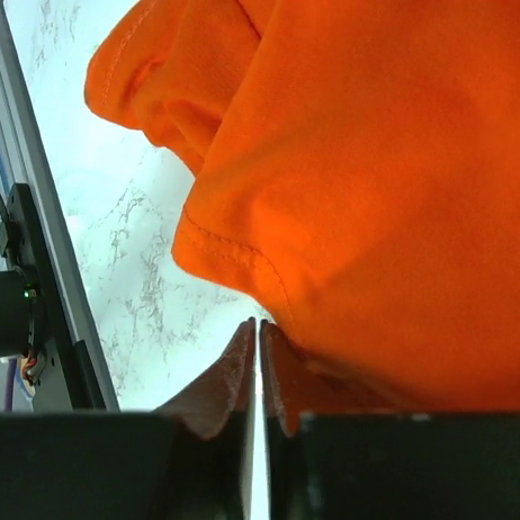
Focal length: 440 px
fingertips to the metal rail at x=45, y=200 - 25cm
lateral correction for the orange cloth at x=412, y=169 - Right
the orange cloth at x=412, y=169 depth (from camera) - 10cm
